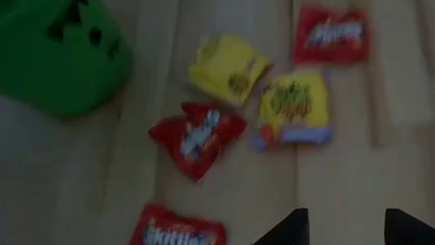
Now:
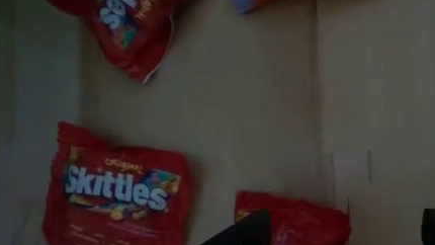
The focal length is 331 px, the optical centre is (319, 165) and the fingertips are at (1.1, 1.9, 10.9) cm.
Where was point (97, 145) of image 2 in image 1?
[169, 215]
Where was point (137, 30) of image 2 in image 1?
[199, 155]
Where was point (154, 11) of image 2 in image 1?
[211, 147]
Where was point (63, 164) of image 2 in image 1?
[143, 227]
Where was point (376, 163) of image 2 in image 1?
[328, 233]
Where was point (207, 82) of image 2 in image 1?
[235, 185]
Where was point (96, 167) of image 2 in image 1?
[167, 228]
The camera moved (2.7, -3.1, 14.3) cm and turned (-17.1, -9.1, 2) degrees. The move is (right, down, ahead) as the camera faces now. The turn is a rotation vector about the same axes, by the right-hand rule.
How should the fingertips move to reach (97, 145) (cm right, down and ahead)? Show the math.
In image 1: (169, 215)
Lens distortion: small
Without the rotation = (169, 215) rotated by (17.1, 9.1, -2) degrees = (229, 119)
Disparity in x = 229 - 97 = 132 px
Pixels from centre = 229 - 319 = -90 px
Depth = (focal length * move right - pixels from centre * move ahead) / disparity = (331 * 2.7 - (-90) * 14.3) / 132 = (893.7 - (-1287)) / 132 = 2180.7 / 132 = 16.5 cm
Right of the camera = (x - centre x) * depth / focal length = (97 - 319) * 16.5 / 331 = -11.1 cm
Down from the camera = (y - centre y) * depth / focal length = (145 - 165) * 16.5 / 331 = -1.0 cm
Offset = (right, down, depth) - fingertips = (-11.1, -1.0, 16.5) - (1.1, 1.9, 10.9) = (-12.2, -2.9, 5.6) cm
Between the fingers? no
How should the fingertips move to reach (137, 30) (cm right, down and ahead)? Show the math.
In image 1: (199, 155)
Lens distortion: small
Without the rotation = (199, 155) rotated by (17.1, 9.1, -2) degrees = (249, 58)
Disparity in x = 249 - 137 = 112 px
Pixels from centre = 249 - 319 = -70 px
Depth = (focal length * move right - pixels from centre * move ahead) / disparity = (331 * 2.7 - (-70) * 14.3) / 112 = (893.7 - (-1001)) / 112 = 1894.7 / 112 = 16.9 cm
Right of the camera ≈ -9.4 cm
Down from the camera ≈ -7.0 cm
Offset = (right, down, depth) - fingertips = (-9.4, -7.0, 16.9) - (1.1, 1.9, 10.9) = (-10.5, -8.9, 6.0) cm
Between the fingers? no
